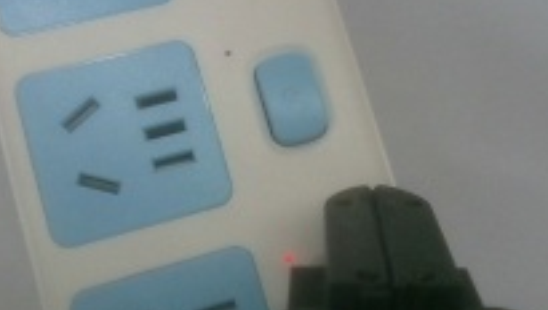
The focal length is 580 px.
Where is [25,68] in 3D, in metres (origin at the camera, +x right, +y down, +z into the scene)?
(-0.046, -0.016, 0.114)

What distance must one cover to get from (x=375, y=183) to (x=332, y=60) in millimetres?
26

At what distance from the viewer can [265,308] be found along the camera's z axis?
0.344 ft

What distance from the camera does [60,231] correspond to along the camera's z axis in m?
0.107

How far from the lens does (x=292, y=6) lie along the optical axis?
118 mm

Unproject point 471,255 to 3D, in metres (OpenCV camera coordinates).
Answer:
(0.049, 0.025, 0.139)

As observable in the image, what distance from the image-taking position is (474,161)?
5.66 inches

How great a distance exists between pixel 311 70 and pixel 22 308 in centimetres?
8.3

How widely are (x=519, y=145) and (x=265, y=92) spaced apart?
7.3 cm

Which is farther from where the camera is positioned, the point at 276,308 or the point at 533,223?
the point at 533,223

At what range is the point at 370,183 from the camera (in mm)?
109

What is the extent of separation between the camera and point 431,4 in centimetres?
15.3

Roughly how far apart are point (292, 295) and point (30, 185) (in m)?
0.053

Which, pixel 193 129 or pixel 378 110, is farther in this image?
pixel 378 110

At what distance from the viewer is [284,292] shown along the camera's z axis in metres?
0.105

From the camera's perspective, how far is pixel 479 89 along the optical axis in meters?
0.148

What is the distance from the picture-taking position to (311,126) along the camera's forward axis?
4.41 inches

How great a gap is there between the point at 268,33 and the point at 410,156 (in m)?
0.050

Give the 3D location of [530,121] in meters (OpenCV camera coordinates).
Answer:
(0.067, -0.009, 0.147)
